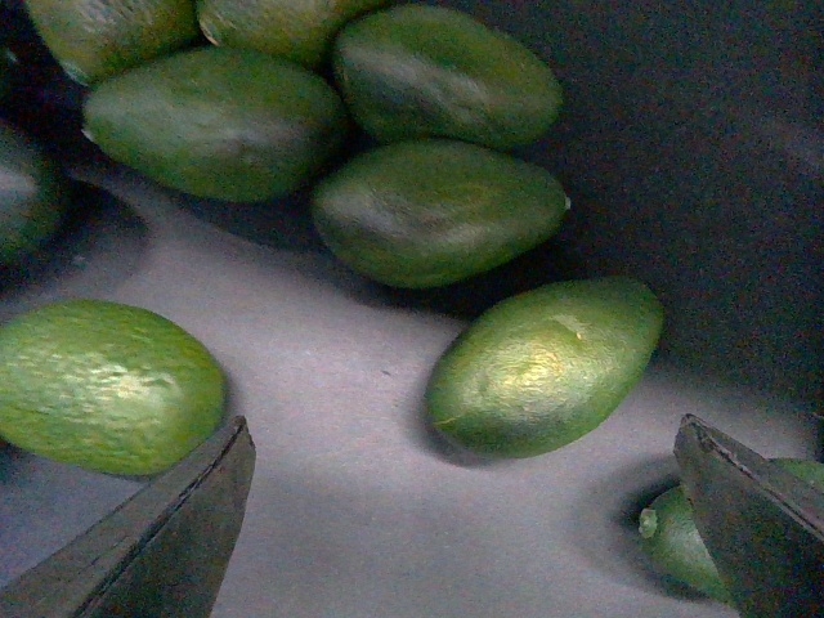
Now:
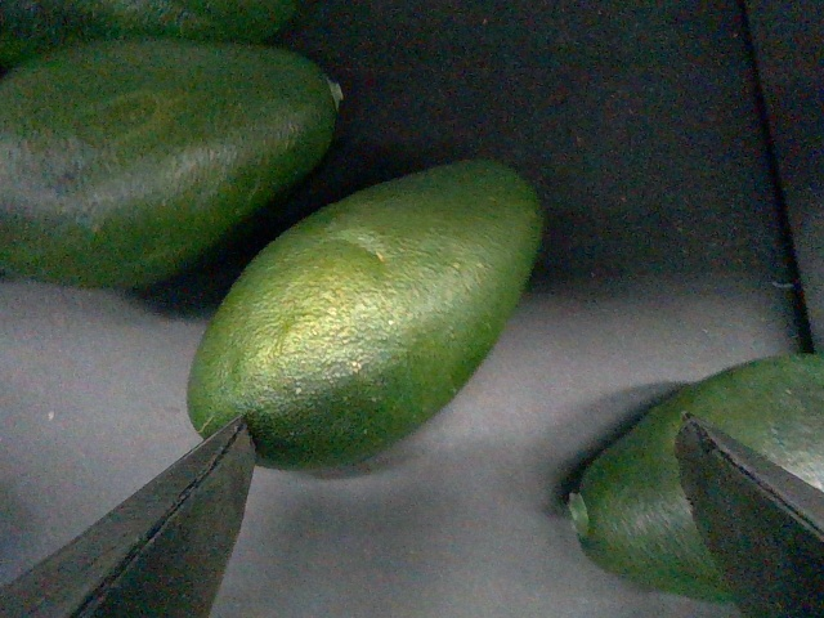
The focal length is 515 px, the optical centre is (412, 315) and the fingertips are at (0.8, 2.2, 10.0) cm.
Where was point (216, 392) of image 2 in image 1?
[468, 400]
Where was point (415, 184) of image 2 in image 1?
[597, 289]
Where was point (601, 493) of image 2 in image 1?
[672, 509]
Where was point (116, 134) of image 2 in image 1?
[458, 205]
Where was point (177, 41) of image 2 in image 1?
[488, 151]
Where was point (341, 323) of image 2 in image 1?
[557, 373]
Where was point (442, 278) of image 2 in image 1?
[614, 356]
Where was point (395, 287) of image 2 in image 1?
[589, 357]
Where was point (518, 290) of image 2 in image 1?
[645, 368]
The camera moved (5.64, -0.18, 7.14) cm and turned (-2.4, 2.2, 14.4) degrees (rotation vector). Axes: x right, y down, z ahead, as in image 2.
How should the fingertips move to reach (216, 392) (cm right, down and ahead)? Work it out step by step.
Same point in image 1: (468, 400)
Lens distortion: small
With the camera's turn undone = (468, 400) rotated by (2.4, -2.2, -14.4) degrees = (465, 364)
Shift in x = 465 − 216 = 249 px
Pixels from centre = 465 − 412 = 53 px
Depth = (focal length × move right − pixels from centre × move ahead) ÷ shift = (515 × 5.64 − 53 × 7.14) ÷ 249 = (2904.6 − 378.42) ÷ 249 = 2526.18 ÷ 249 = 10.1 cm
Right of the camera = (x − centre x) × depth ÷ focal length = (216 − 412) × 10.1 ÷ 515 = -3.8 cm
Down from the camera = (y − centre y) × depth ÷ focal length = (392 − 315) × 10.1 ÷ 515 = 1.5 cm
Offset = (right, down, depth) − fingertips = (-3.8, 1.5, 10.1) − (0.8, 2.2, 10.0) = (-4.6, -0.7, 0.1) cm
Is that point where the fingertips would close? maybe
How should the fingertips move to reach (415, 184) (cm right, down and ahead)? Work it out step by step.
Same point in image 1: (597, 289)
Lens distortion: small
With the camera's turn undone = (597, 289) rotated by (2.4, -2.2, -14.4) degrees = (561, 226)
Shift in x = 561 − 415 = 146 px
Pixels from centre = 561 − 412 = 149 px
Depth = (focal length × move right − pixels from centre × move ahead) ÷ shift = (515 × 5.64 − 149 × 7.14) ÷ 146 = (2904.6 − 1063.86) ÷ 146 = 1840.74 ÷ 146 = 12.6 cm
Right of the camera = (x − centre x) × depth ÷ focal length = (415 − 412) × 12.6 ÷ 515 = 0.1 cm
Down from the camera = (y − centre y) × depth ÷ focal length = (184 − 315) × 12.6 ÷ 515 = -3.2 cm
Offset = (right, down, depth) − fingertips = (0.1, -3.2, 12.6) − (0.8, 2.2, 10.0) = (-0.7, -5.4, 2.6) cm
Is that point where the fingertips would close? no
